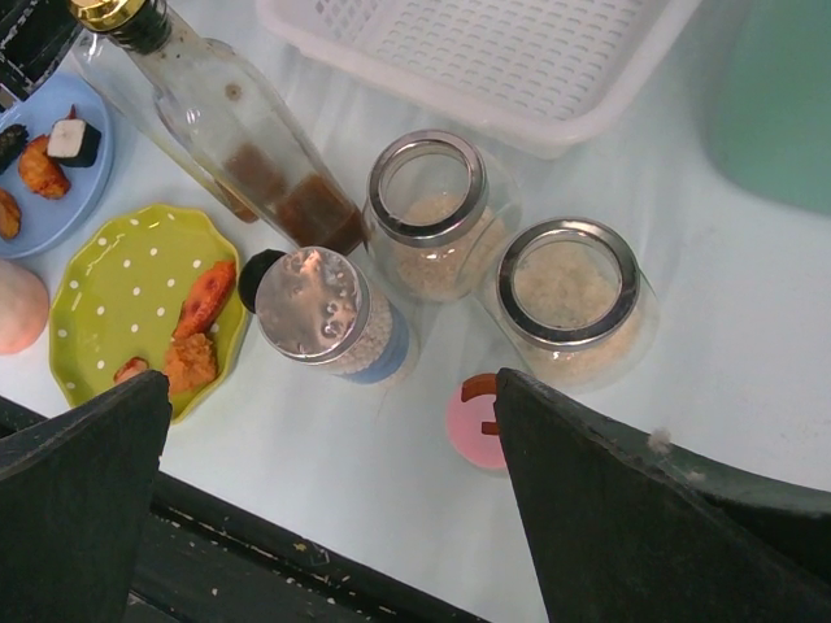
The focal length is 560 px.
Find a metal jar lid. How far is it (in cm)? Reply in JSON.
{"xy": [426, 142], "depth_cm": 32.5}
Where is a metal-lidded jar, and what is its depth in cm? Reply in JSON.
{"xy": [568, 292], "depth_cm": 28.3}
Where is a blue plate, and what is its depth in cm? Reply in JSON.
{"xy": [51, 217], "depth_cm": 54.3}
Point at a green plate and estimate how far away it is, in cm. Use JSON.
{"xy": [135, 269], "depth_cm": 49.3}
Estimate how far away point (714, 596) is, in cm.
6.5
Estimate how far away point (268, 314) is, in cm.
28.0
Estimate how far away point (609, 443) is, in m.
0.091
